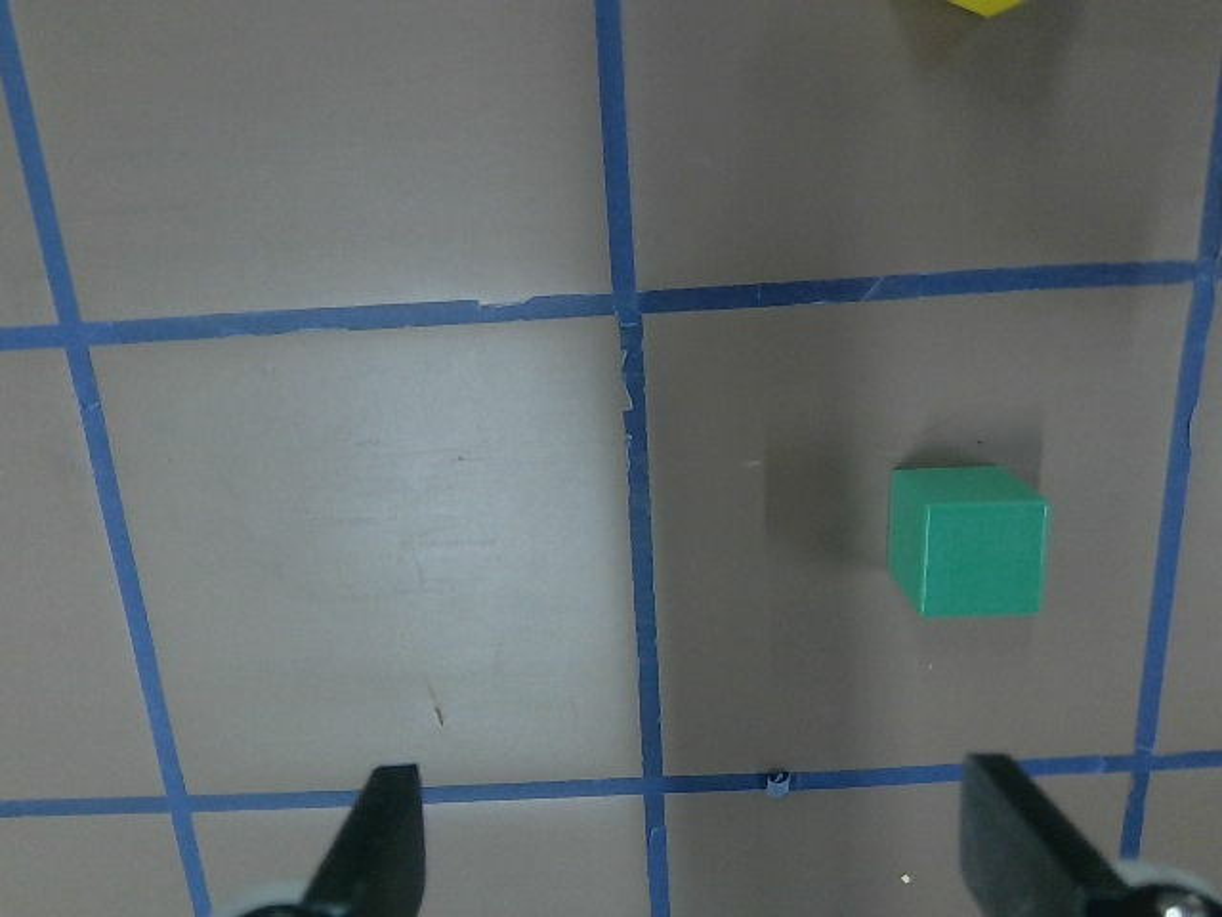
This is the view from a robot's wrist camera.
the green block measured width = 0.064 m.
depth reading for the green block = 0.349 m.
